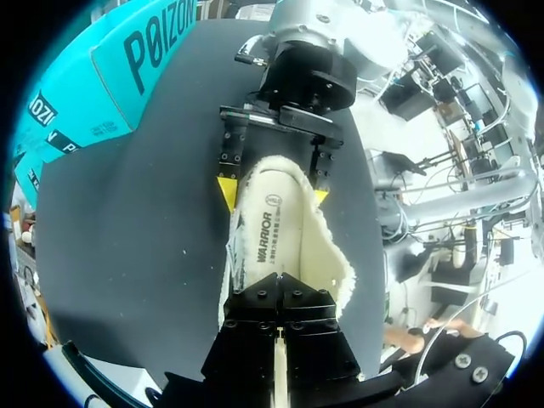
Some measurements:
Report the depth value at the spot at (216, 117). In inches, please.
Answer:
From where the picture was taken, the spot at (216, 117) is about 8.2in away.
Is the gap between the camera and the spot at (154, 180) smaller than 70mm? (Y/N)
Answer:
N
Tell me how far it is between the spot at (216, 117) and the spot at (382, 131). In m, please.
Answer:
The 3D distance between the spot at (216, 117) and the spot at (382, 131) comes to 1.761m.
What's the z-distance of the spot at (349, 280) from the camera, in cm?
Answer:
Seen from the camera, the spot at (349, 280) lies at a depth of 12.2cm.
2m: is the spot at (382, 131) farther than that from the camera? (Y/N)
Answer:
N
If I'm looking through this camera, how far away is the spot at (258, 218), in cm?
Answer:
Seen from the camera, the spot at (258, 218) lies at a depth of 18.0cm.
